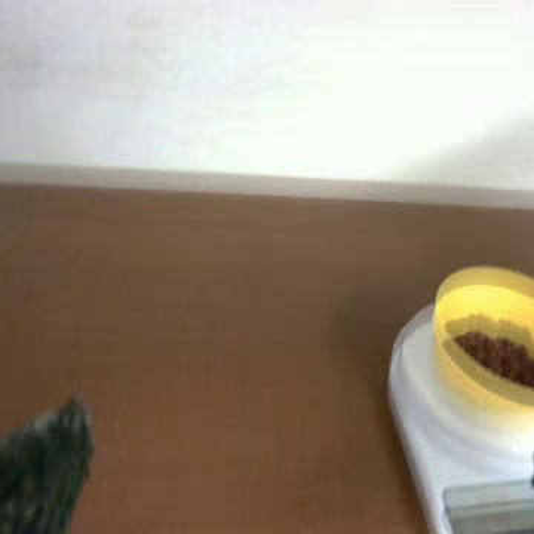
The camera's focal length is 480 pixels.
In the tool frame, the up-or-down offset from the tool line to the white scale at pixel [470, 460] is 19.2 centimetres down.
To center on the white scale, the arm must translate right.
Counting only the direction the gripper points, the white scale is ahead of the jaw tips by 16.8 centimetres.
